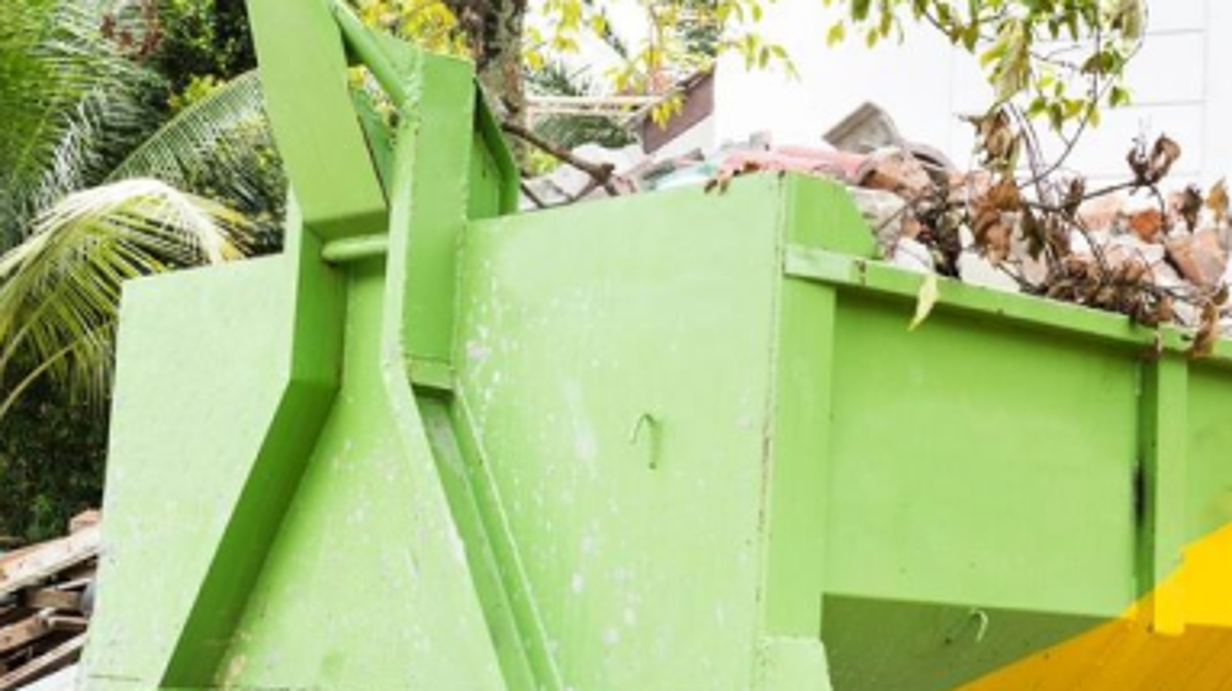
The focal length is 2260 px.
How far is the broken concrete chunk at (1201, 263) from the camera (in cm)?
543.8
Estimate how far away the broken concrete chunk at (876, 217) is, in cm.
478.1
